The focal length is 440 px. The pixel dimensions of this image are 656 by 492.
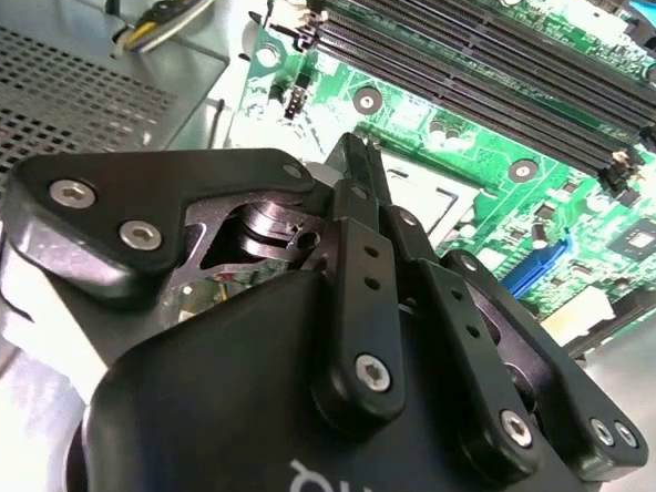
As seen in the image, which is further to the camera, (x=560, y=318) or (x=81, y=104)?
(x=560, y=318)

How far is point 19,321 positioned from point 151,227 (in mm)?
32

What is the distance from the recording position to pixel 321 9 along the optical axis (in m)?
0.154

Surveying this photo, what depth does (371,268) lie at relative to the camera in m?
0.095

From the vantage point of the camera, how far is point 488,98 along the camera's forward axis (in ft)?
0.553

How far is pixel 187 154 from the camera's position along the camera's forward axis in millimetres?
101

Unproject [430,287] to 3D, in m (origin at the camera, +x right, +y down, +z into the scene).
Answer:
(0.023, 0.010, 0.101)

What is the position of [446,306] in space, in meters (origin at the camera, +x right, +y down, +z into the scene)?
(0.025, 0.013, 0.096)

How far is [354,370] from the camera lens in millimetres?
67

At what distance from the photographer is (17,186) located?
2.72 inches

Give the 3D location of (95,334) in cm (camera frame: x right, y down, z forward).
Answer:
(-3.7, 1.4, 6.8)

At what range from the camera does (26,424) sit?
100mm

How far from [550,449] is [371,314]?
0.044 meters

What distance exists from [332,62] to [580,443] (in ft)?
0.485

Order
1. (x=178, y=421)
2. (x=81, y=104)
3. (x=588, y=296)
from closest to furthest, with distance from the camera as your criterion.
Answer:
(x=178, y=421)
(x=81, y=104)
(x=588, y=296)

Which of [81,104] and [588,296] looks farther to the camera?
[588,296]

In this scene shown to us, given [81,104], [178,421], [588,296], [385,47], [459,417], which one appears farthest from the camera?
[588,296]

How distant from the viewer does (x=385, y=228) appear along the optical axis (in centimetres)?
13.1

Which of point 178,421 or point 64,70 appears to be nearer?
point 178,421

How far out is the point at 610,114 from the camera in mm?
169

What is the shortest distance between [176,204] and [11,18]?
0.127m

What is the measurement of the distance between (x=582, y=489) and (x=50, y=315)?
100 millimetres

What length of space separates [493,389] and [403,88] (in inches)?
4.94
